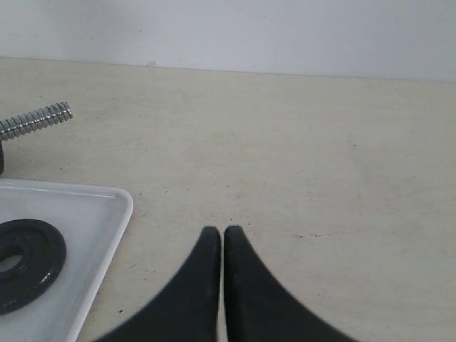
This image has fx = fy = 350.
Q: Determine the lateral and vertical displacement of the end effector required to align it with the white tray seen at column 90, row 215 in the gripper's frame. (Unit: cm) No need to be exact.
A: 14 centimetres to the left; 11 centimetres down
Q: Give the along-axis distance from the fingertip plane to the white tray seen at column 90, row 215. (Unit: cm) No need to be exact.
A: 22 centimetres
